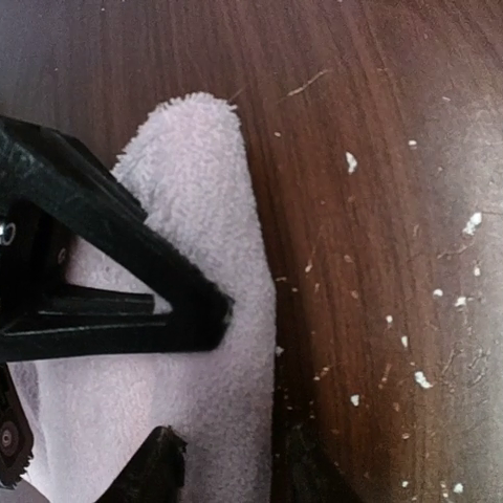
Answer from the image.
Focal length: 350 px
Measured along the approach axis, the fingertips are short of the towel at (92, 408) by 0.022 metres.
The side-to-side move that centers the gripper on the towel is 0.052 metres left.
